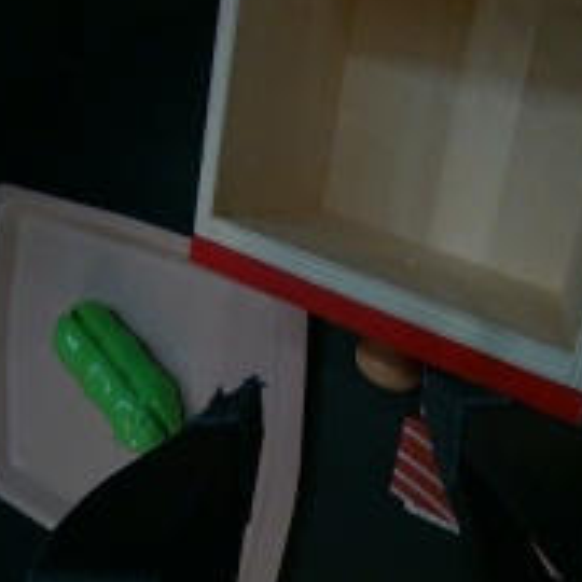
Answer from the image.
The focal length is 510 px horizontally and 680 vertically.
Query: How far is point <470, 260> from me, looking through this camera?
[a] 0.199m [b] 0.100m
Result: [a] 0.199m
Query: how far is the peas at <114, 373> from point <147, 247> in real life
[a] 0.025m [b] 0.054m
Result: [b] 0.054m
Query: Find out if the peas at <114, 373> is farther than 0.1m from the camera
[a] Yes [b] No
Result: [a] Yes
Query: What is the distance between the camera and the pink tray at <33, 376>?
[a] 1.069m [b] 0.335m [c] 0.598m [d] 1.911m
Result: [b] 0.335m
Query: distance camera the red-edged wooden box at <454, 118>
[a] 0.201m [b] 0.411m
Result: [a] 0.201m
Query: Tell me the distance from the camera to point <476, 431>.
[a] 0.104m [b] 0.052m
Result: [a] 0.104m
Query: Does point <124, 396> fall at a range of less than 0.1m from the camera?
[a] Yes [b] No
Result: [b] No
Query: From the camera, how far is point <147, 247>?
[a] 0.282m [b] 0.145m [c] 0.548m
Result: [a] 0.282m
